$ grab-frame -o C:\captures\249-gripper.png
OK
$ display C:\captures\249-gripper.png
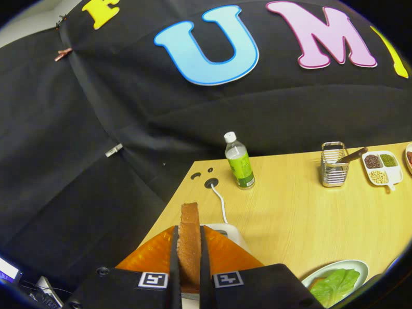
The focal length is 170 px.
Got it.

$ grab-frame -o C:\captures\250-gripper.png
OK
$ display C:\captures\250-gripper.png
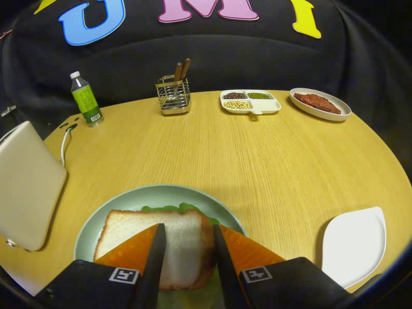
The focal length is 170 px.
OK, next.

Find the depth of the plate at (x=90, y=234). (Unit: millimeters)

149 mm

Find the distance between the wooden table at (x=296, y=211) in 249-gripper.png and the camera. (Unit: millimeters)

370 mm

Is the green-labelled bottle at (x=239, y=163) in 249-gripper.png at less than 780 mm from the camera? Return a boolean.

true

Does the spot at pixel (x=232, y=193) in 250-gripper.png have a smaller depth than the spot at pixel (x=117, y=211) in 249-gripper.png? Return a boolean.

true

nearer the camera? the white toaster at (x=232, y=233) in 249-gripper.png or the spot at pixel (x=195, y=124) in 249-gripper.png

the white toaster at (x=232, y=233) in 249-gripper.png

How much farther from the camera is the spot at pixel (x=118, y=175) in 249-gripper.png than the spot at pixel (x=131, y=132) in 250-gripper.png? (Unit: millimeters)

352 mm

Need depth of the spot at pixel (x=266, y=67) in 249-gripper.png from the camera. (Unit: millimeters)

436 mm

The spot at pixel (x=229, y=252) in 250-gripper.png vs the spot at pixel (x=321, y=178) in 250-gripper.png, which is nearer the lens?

the spot at pixel (x=229, y=252) in 250-gripper.png

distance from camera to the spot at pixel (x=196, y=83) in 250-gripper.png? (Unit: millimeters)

564 mm

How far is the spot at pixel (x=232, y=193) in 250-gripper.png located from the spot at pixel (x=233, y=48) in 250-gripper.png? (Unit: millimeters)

538 mm

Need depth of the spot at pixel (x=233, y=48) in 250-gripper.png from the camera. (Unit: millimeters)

470 mm

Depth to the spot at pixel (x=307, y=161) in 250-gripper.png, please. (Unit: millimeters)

257 mm

